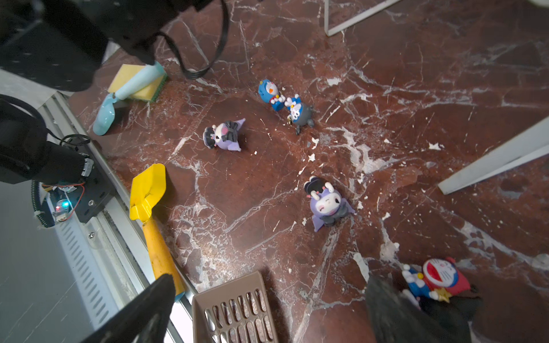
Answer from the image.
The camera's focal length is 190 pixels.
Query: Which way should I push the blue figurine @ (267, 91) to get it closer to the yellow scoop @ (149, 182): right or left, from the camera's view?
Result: left
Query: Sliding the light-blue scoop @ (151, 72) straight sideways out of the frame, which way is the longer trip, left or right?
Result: right
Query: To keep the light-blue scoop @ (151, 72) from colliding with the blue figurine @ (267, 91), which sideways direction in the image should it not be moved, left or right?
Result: right
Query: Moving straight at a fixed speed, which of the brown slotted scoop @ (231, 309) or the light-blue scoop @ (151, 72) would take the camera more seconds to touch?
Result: the light-blue scoop
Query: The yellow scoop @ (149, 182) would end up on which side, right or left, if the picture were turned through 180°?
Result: right
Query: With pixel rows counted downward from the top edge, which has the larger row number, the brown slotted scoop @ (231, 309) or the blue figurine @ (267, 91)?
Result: the brown slotted scoop
